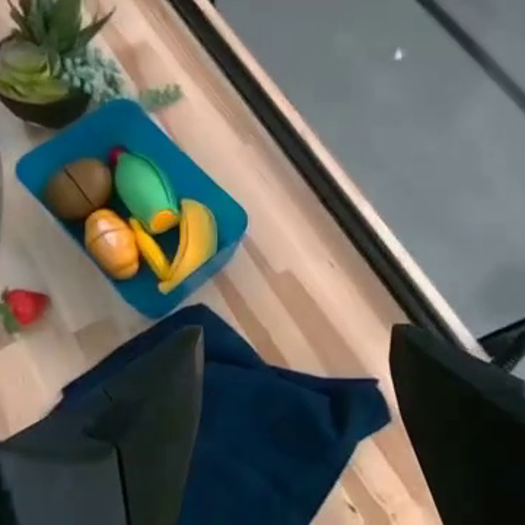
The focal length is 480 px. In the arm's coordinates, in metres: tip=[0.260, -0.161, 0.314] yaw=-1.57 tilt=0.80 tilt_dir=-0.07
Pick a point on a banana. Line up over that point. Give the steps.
Banana: at (150, 253)
Spot straight below the gripper: (244, 444)
Error right in the image ≈ -0.090 m
Error up in the image ≈ 0.167 m
Image right, in the arm's axes = (cos(yaw), sin(yaw)) = (cos(-1.57), sin(-1.57)) = (0.001, -1.000)
Image up, in the arm's axes = (-sin(yaw), cos(yaw)) = (1.000, 0.001)
Move = error right × image right + error up × image up = -0.090 × (0.001, -1.000) + 0.167 × (1.000, 0.001) = (0.167, 0.090) m
Goal = tip + move = (0.260, -0.161) + (0.167, 0.090) = (0.427, -0.071) m
Length of the move = √(0.167² + 0.090²) = 0.190 m
Lined up to begin with (within 0.02 m)? 0.190 ≥ 0.02, so no
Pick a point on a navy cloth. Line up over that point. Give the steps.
Navy cloth: at (286, 420)
Spot straight below the gripper: (244, 444)
Error right in the image ≈ 0.034 m
Error up in the image ≈ 0.019 m
Image right, in the arm's axes = (cos(yaw), sin(yaw)) = (cos(-1.57), sin(-1.57)) = (0.001, -1.000)
Image up, in the arm's axes = (-sin(yaw), cos(yaw)) = (1.000, 0.001)
Move = error right × image right + error up × image up = 0.034 × (0.001, -1.000) + 0.019 × (1.000, 0.001) = (0.019, -0.034) m
Goal = tip + move = (0.260, -0.161) + (0.019, -0.034) = (0.279, -0.195) m
Length of the move = √(0.019² + (-0.034)²) = 0.039 m
Lined up to begin with (within 0.02 m)? 0.039 ≥ 0.02, so no
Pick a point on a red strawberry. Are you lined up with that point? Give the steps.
Red strawberry: at (21, 308)
Spot straight below the gripper: (244, 444)
Error right in the image ≈ -0.193 m
Error up in the image ≈ 0.106 m
Image right, in the arm's axes = (cos(yaw), sin(yaw)) = (cos(-1.57), sin(-1.57)) = (0.001, -1.000)
Image up, in the arm's axes = (-sin(yaw), cos(yaw)) = (1.000, 0.001)
Move = error right × image right + error up × image up = -0.193 × (0.001, -1.000) + 0.106 × (1.000, 0.001) = (0.106, 0.193) m
Goal = tip + move = (0.260, -0.161) + (0.106, 0.193) = (0.366, 0.032) m
Length of the move = √(0.106² + 0.193²) = 0.220 m
Lined up (within 0.02 m)? 0.220 ≥ 0.02, so no
